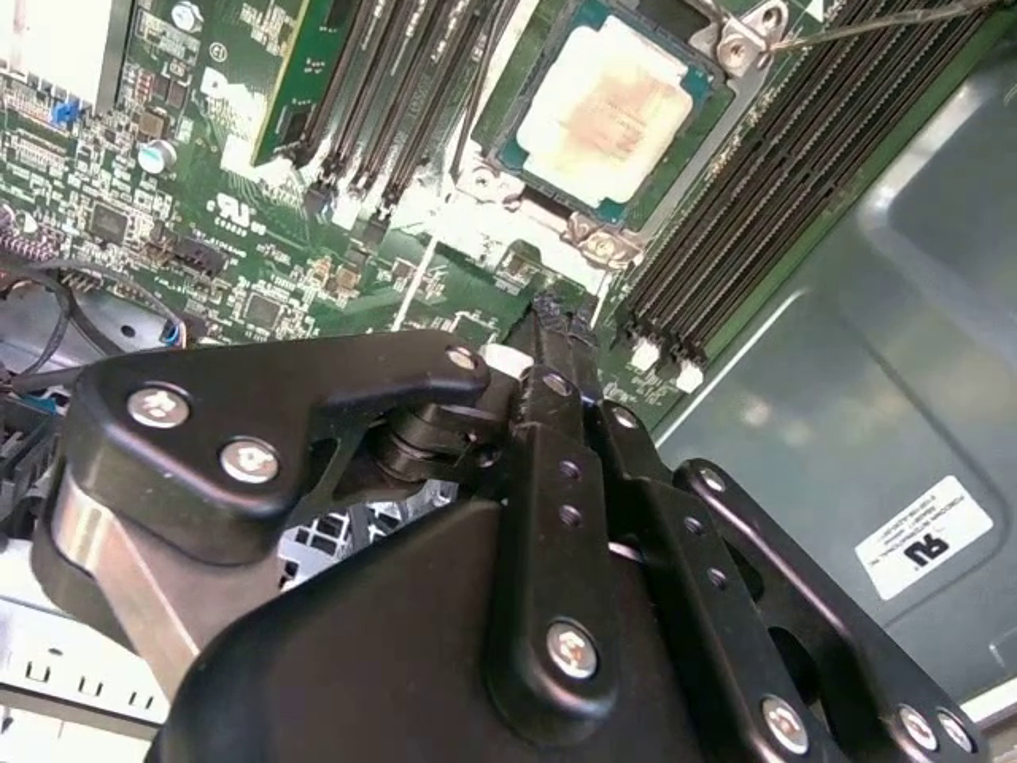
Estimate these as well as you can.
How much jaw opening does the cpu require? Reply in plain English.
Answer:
I'd put it at 4 centimeters.
